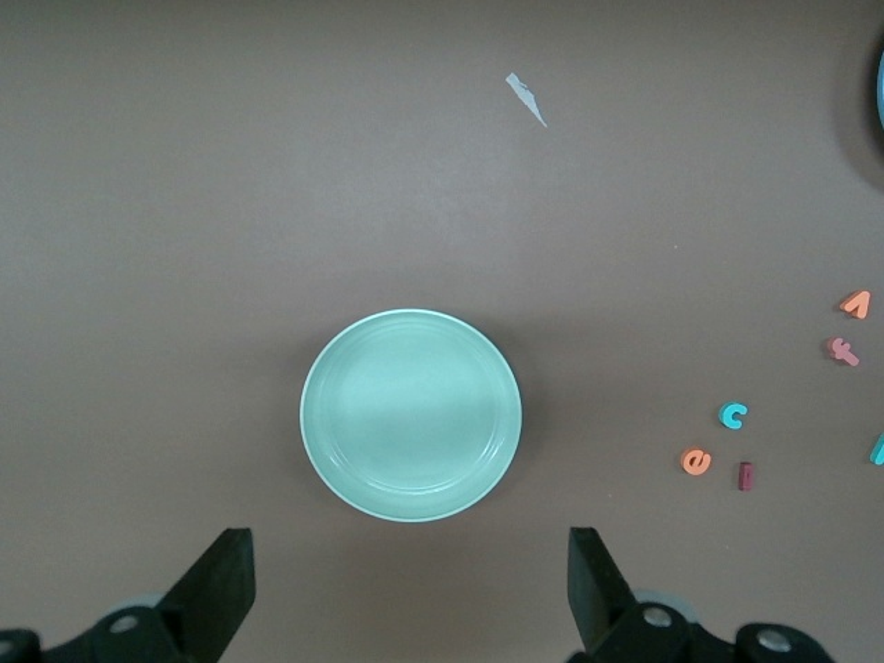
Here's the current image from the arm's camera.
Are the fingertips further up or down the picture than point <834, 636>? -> Up
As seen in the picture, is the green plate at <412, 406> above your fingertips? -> Yes
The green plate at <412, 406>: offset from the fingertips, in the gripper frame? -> 0.022 m to the left / 0.032 m down / 0.336 m forward
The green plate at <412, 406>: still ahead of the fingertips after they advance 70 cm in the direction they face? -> No
